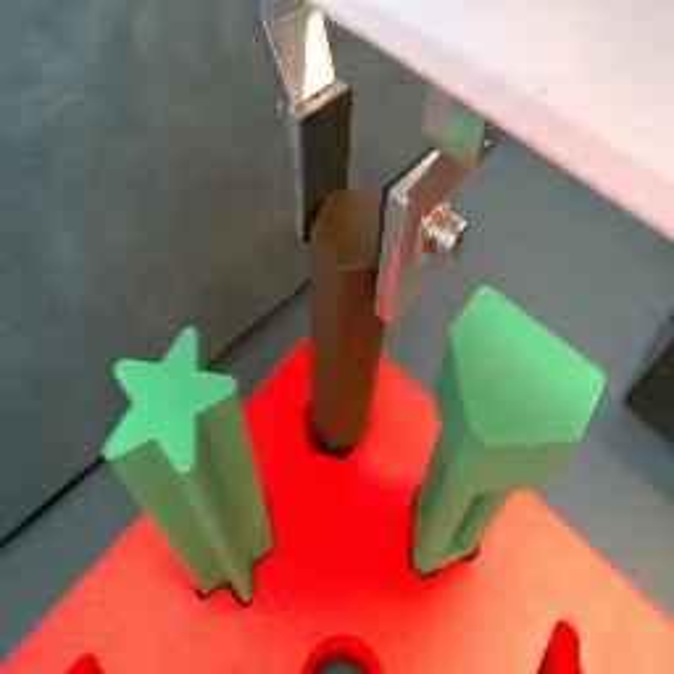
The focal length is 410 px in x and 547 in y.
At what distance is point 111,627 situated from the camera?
0.176 metres

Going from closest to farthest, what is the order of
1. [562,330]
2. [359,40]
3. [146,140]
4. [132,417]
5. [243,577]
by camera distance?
[132,417] → [243,577] → [146,140] → [562,330] → [359,40]

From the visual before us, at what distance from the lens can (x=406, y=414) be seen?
22.5cm

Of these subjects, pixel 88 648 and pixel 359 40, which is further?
pixel 359 40

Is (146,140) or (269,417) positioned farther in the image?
(146,140)

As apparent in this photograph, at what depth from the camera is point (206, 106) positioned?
284 mm

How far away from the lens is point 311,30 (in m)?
0.129

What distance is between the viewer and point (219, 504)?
129 mm

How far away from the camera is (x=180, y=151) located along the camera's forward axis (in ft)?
0.907

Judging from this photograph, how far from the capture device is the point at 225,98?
11.42 inches

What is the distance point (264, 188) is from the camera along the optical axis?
0.307 metres

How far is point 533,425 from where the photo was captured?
0.355 ft

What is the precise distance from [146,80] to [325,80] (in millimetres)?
181

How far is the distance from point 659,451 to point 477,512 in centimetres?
19.5

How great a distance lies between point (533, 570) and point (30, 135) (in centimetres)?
31.8

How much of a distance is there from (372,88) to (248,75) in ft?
0.367

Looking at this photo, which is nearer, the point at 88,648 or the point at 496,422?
the point at 496,422

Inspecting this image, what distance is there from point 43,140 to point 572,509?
0.358 metres

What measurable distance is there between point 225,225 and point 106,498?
15.5 centimetres

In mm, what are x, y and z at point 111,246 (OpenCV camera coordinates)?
(-136, -44, 257)

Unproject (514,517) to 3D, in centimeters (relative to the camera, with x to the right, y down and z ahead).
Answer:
(9.0, 6.5, 19.8)

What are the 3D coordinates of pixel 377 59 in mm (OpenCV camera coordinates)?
(42, -182, 355)

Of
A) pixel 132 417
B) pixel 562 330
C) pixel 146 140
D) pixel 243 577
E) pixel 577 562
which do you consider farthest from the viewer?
pixel 562 330
